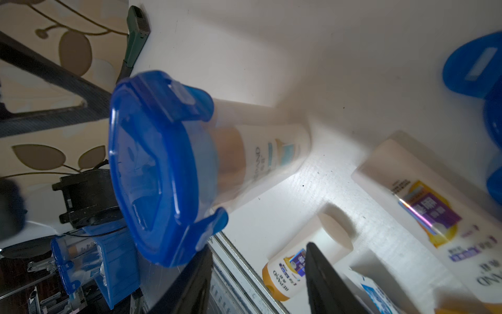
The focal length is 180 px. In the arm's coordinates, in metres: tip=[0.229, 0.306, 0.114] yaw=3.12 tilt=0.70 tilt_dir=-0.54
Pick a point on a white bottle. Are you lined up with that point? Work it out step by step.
White bottle: pixel (272, 152)
Spot straight below the gripper: (317, 194)
Offset right in the picture ≈ -0.009 m
Offset up in the picture ≈ 0.048 m
Picture right, in the arm's axes = (cos(yaw), sin(yaw)) = (cos(3.12), sin(3.12)) = (-1.000, 0.022)
Picture up, in the arm's axes = (-sin(yaw), cos(yaw)) = (-0.022, -1.000)
Move = offset right * picture right + offset up * picture up = -0.009 * (-1.000, 0.022) + 0.048 * (-0.022, -1.000) = (0.008, -0.048) m
Goal = tip + move = (0.229, 0.306) + (0.008, -0.048) = (0.237, 0.258) m
Length of the move = sqrt(0.008^2 + (-0.048)^2) = 0.049 m
Lined up (within 0.02 m)? 0.049 >= 0.02, so no
